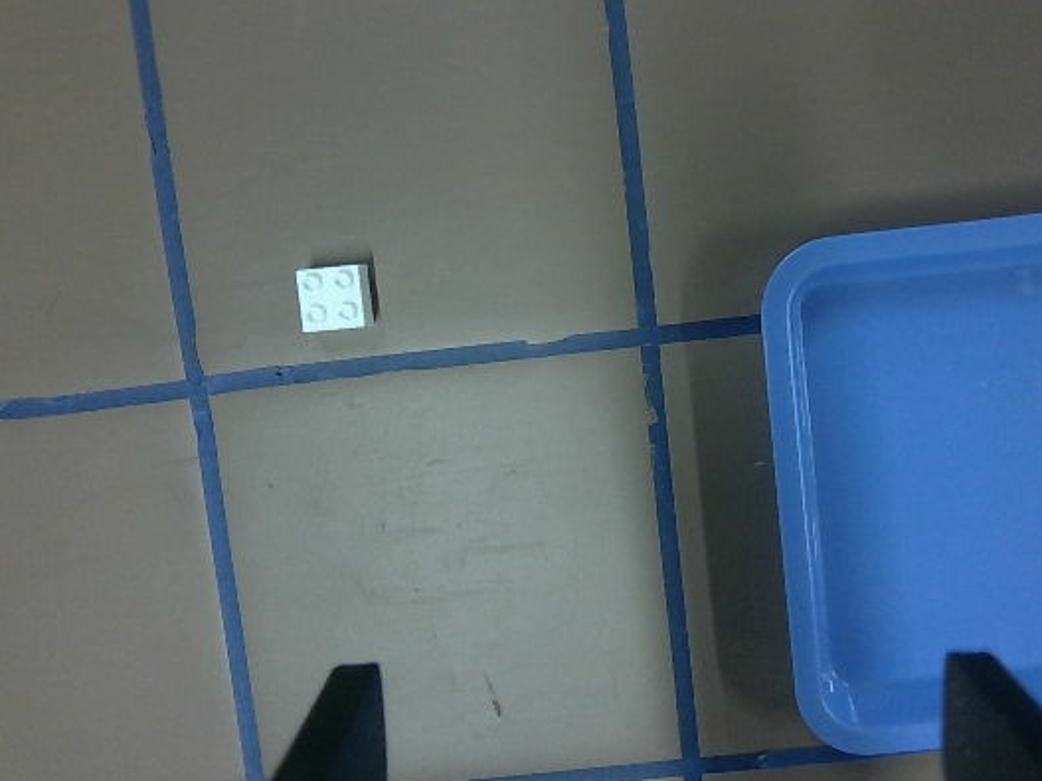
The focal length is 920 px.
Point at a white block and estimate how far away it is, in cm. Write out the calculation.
Position in the image: (335, 297)
Edge pixels: (300, 302), (371, 294)
Span in pixels = √((371 − 300)² + (302 − 294)²) = 71 px
Real span ≈ 3.5 cm
Distance = focal length × real span / span in pixels = 920 × 3.5 / 71 = 45.4 cm
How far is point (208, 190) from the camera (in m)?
0.477
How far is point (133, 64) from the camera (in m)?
0.472
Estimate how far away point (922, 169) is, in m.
0.469
